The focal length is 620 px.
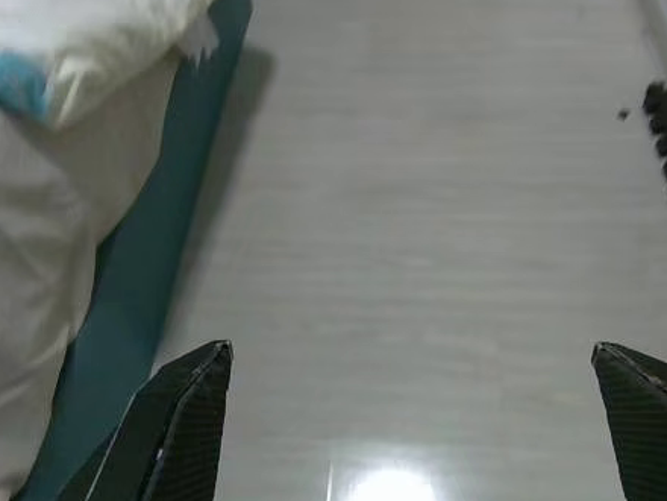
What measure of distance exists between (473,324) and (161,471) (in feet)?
2.98

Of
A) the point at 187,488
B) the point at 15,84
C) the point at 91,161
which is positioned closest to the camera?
the point at 187,488

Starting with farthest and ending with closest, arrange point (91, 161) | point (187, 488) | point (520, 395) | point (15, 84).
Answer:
point (520, 395), point (91, 161), point (15, 84), point (187, 488)

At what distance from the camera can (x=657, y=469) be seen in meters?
0.09

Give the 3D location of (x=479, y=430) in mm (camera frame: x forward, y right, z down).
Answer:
(847, 205, 251)

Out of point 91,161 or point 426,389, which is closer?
point 91,161

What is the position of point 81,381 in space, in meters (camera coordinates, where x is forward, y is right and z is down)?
(0.755, -0.302, 0.158)

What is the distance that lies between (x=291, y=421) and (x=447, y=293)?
0.32m

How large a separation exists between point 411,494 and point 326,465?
0.12 meters

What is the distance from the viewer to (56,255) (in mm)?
692

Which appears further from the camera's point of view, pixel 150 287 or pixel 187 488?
pixel 150 287

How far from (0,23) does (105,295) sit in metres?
0.34

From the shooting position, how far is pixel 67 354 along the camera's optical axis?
727 mm

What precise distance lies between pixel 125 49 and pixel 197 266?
44.2cm

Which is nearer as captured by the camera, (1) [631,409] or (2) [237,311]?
(1) [631,409]

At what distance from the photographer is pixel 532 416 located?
2.791ft

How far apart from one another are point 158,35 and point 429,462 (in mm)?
646

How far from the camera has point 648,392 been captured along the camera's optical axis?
0.09 metres

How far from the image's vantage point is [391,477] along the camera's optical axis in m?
0.82

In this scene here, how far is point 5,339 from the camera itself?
624 millimetres

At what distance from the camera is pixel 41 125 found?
0.67 meters

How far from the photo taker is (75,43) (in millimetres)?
634

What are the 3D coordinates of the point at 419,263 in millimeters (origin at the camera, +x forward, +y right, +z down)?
(1028, 144, 22)
